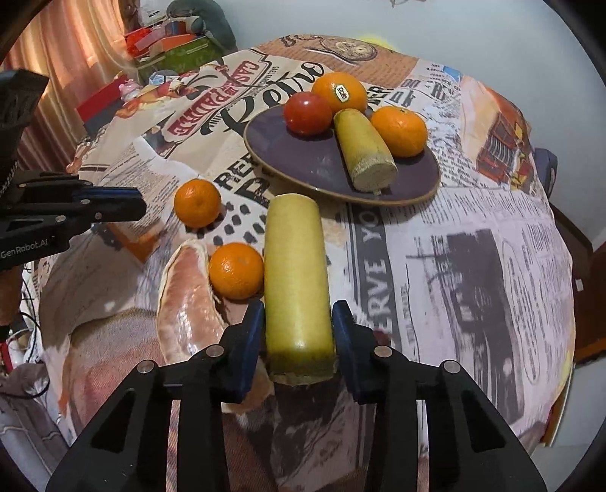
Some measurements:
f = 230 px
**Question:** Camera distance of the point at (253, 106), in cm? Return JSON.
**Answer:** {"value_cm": 27.4}

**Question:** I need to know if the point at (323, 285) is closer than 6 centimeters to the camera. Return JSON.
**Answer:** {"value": false}

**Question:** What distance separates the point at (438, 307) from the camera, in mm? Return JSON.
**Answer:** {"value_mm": 138}

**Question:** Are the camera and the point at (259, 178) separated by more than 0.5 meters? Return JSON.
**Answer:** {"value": false}

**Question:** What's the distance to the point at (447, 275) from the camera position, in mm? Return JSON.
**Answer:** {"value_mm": 150}

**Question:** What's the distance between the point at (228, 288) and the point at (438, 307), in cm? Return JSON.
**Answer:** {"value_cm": 13.9}

